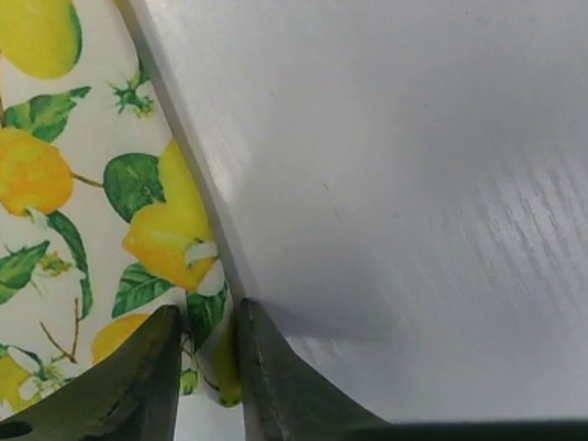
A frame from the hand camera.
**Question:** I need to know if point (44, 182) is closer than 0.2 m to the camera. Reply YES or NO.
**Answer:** YES.

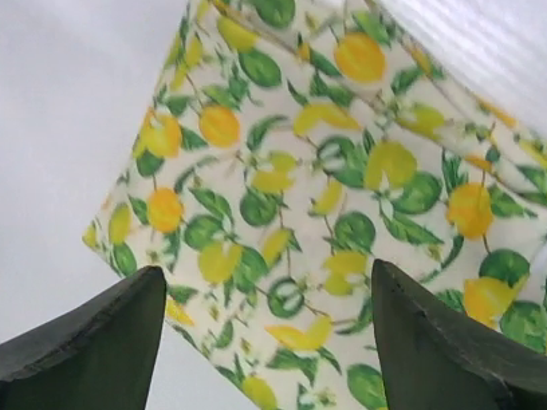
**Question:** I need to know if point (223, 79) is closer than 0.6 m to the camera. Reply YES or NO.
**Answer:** YES.

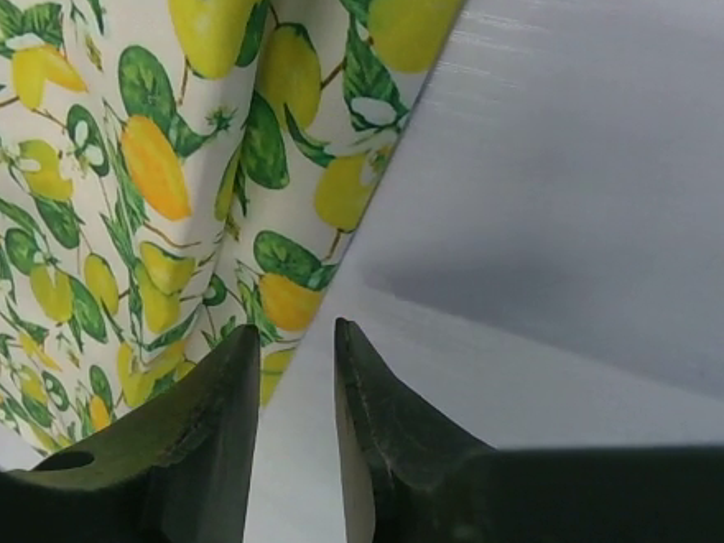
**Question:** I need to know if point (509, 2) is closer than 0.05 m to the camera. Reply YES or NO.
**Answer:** NO.

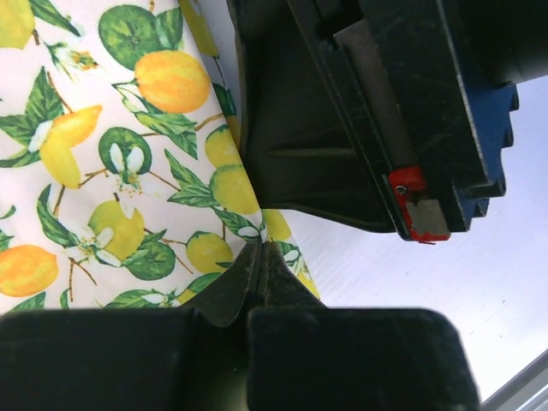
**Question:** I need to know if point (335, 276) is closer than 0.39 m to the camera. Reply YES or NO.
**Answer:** YES.

